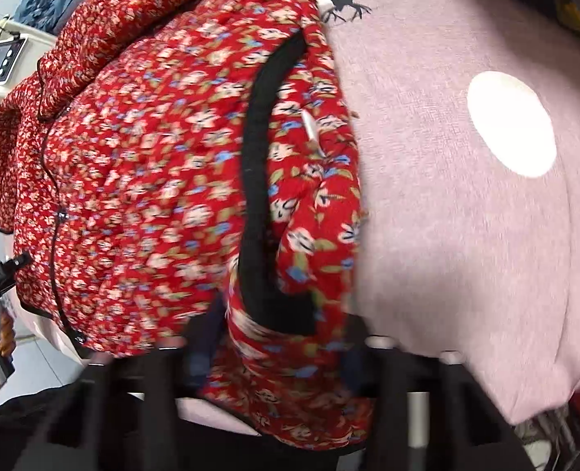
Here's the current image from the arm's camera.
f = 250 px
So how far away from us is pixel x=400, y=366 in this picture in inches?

It's 2.6 in away.

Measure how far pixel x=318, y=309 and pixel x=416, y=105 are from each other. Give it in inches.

Looks like 5.5 in.

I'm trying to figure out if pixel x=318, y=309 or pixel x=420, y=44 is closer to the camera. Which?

Pixel x=318, y=309, it seems.

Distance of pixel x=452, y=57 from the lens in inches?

The depth is 4.8 in.

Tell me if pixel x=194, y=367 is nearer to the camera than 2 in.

Nope

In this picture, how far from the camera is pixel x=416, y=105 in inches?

Depth: 5.3 in.

